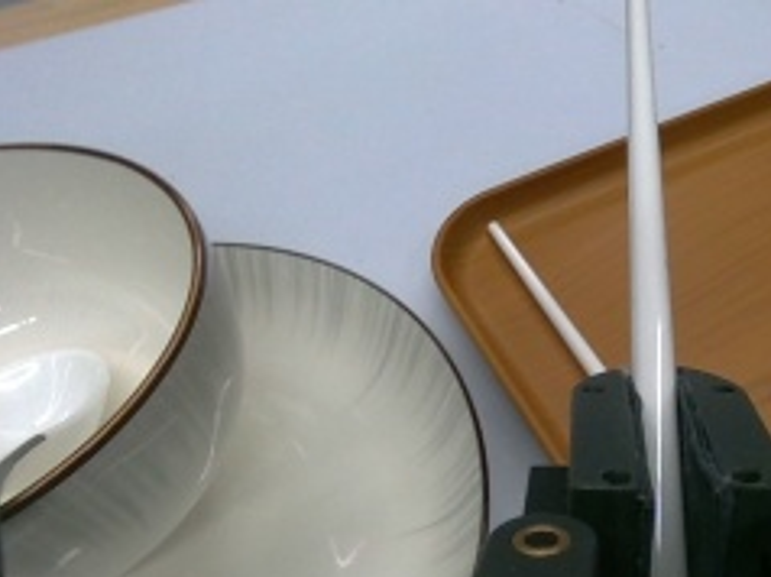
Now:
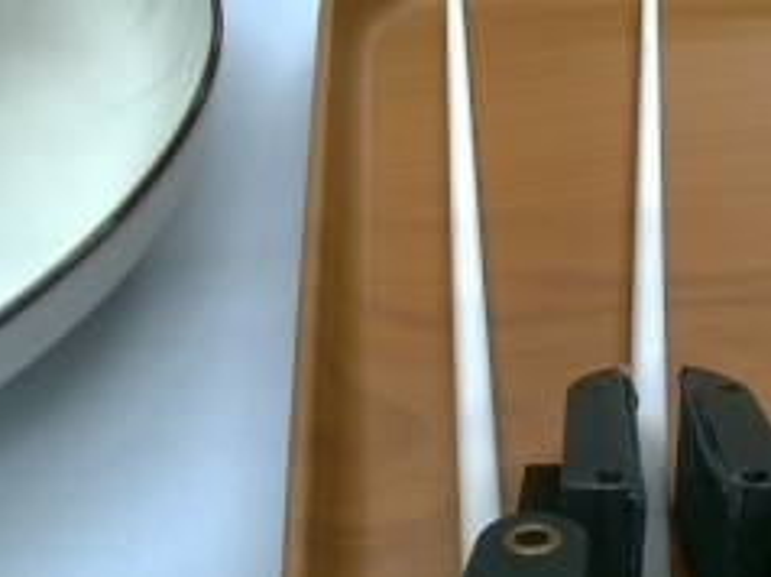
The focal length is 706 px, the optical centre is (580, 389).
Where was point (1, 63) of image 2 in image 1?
[250, 402]
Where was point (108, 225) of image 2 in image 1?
[488, 493]
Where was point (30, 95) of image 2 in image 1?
[285, 417]
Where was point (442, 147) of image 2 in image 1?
[563, 346]
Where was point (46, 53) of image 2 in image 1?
[275, 383]
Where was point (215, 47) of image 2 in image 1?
[446, 351]
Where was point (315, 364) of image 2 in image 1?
hidden
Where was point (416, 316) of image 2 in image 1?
hidden
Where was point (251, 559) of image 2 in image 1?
out of view
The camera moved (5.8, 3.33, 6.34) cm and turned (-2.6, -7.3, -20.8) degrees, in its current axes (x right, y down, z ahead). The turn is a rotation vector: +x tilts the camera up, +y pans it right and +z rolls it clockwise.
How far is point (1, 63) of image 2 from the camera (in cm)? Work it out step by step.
Same point in image 1: (250, 402)
Lens distortion: small
Corrected for the turn = (250, 402) rotated by (2.6, 7.3, 20.8) degrees = (373, 274)
Shift in x = 373 - 1 = 372 px
Pixels from centre = 373 - 580 = -207 px
Depth = (focal length × move right - pixels from centre × move ahead) / shift = (706 × 5.8 - (-207) × 6.34) / 372 = (4094.8 - (-1312.38)) / 372 = 5407.18 / 372 = 14.5 cm
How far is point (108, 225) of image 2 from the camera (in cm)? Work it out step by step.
Same point in image 1: (488, 493)
Lens distortion: small
Corrected for the turn = (488, 493) rotated by (2.6, 7.3, 20.8) degrees = (552, 437)
Shift in x = 552 - 108 = 444 px
Pixels from centre = 552 - 580 = -28 px
Depth = (focal length × move right - pixels from centre × move ahead) / shift = (706 × 5.8 - (-28) × 6.34) / 444 = (4094.8 - (-177.52)) / 444 = 4272.32 / 444 = 9.6 cm
